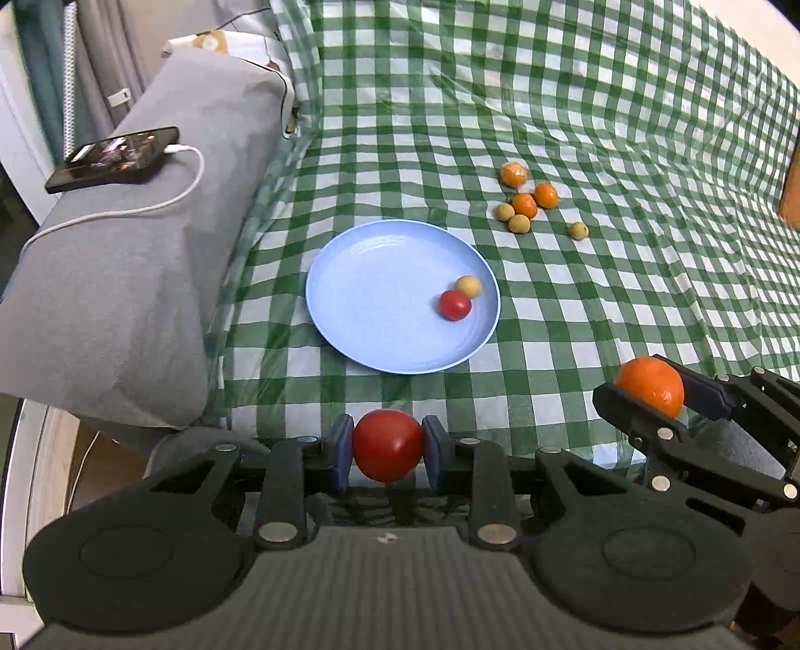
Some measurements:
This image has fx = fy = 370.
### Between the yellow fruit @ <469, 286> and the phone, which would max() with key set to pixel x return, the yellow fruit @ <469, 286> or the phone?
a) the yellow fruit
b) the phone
a

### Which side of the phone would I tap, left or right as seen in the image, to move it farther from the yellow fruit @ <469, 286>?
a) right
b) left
a

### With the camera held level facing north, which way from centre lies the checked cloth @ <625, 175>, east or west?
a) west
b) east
b

